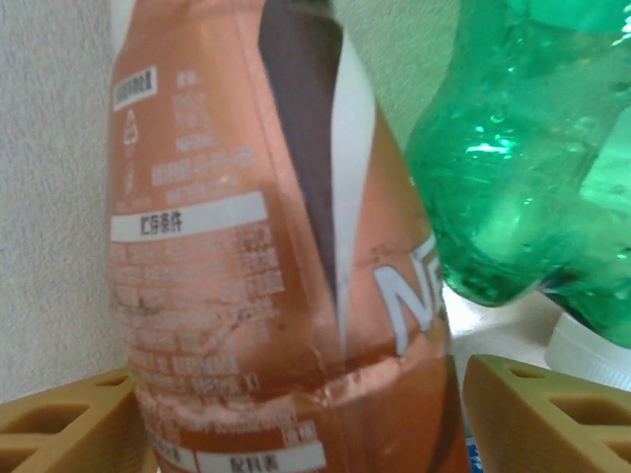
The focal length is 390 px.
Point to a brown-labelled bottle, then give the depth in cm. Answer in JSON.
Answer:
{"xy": [256, 266], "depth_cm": 4.6}

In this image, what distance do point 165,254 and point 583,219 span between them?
0.224 feet

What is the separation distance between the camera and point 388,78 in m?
0.097

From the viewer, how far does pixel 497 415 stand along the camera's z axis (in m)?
0.077

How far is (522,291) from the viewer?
0.074 metres

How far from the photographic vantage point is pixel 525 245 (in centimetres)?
6.7

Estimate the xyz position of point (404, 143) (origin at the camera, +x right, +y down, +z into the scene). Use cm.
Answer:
(2.5, -2.4, 10.2)

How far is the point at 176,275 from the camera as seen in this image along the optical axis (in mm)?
49

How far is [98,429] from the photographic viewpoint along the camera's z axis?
0.064 metres

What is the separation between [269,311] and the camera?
46mm

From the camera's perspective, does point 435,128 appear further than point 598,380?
No

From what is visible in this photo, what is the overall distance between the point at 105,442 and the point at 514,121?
9.0 cm

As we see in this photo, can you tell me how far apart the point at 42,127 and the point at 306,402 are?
81 millimetres

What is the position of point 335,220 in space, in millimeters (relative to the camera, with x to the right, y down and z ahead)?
(3, -2, 47)

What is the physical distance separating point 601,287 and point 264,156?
0.068m

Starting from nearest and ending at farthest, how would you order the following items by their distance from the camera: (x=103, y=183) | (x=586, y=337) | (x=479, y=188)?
(x=479, y=188) → (x=103, y=183) → (x=586, y=337)

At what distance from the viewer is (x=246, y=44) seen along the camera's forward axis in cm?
4.7

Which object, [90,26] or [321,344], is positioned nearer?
[321,344]

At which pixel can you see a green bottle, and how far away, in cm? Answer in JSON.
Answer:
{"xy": [523, 168], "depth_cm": 6.5}
